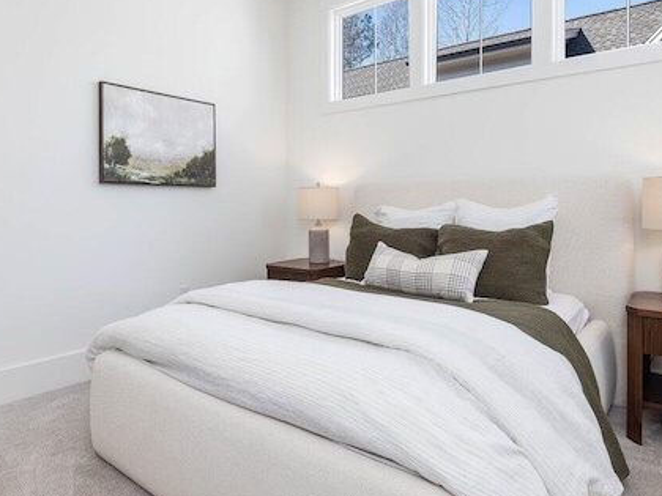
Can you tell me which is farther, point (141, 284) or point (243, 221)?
point (243, 221)

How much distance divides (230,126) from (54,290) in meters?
1.76

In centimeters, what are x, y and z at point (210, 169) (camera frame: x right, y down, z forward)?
(-91, -60, 366)

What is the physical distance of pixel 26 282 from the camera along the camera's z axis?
2.72 meters

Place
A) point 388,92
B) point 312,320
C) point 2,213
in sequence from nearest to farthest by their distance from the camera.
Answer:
point 312,320
point 2,213
point 388,92

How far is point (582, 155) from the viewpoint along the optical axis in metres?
2.93

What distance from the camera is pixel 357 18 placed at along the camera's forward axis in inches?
155

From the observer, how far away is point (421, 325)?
1.69 m

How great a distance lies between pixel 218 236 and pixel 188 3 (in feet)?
5.69

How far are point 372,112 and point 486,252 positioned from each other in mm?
1718

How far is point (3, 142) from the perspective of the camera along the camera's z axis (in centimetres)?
255

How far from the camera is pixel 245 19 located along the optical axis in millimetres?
3872

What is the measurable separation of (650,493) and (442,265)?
1125mm

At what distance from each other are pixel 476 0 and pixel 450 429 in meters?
3.09

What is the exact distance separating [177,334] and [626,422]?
2.08 m

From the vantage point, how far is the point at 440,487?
116 cm

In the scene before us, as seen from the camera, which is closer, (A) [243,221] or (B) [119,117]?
(B) [119,117]

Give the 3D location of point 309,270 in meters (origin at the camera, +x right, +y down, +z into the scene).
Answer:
(-0.15, 0.14, 3.46)

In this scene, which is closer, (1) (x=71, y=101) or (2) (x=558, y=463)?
(2) (x=558, y=463)

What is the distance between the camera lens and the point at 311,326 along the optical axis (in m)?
1.73

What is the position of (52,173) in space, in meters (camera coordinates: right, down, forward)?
(-1.61, -0.43, 2.77)

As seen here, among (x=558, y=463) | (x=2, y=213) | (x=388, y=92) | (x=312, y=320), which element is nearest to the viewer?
(x=558, y=463)

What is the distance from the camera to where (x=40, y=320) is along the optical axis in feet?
9.21
